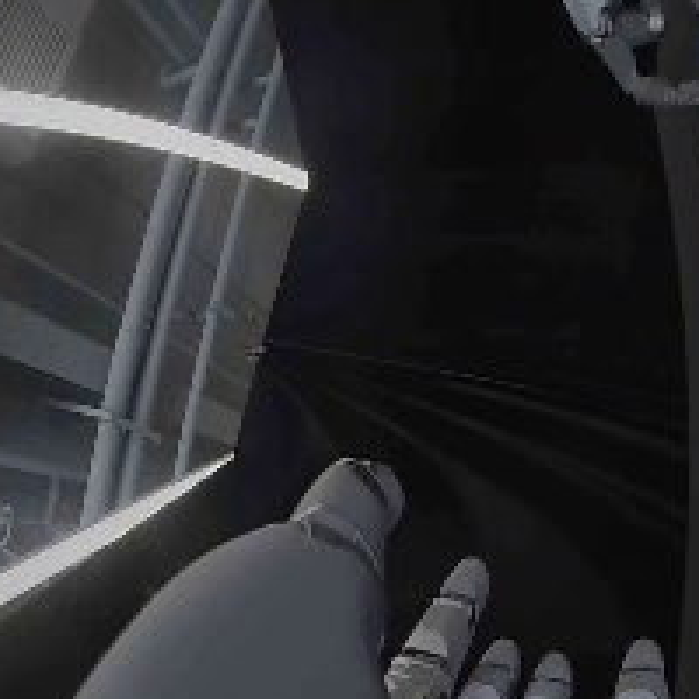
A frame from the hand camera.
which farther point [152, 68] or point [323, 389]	Point [152, 68]
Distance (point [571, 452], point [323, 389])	0.71 m
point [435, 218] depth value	1.57 m
